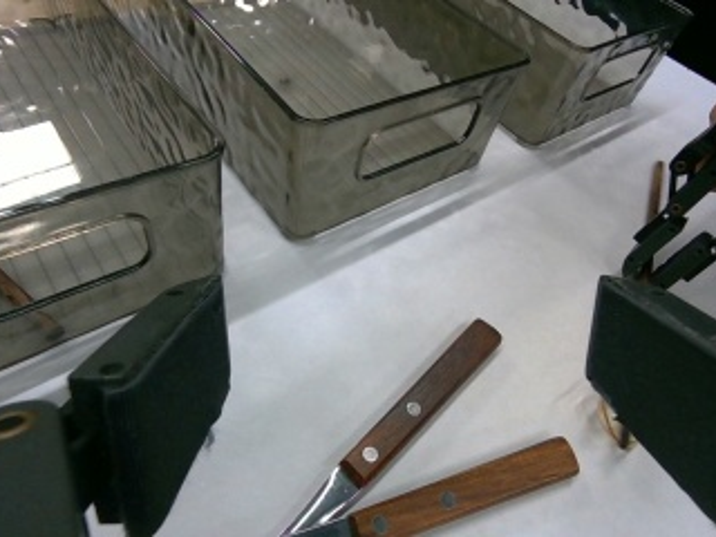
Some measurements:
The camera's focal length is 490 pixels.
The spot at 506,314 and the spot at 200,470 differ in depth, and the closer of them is the spot at 200,470.
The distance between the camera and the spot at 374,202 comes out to 10.7 inches.
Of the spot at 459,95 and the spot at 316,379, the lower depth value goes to the spot at 316,379.
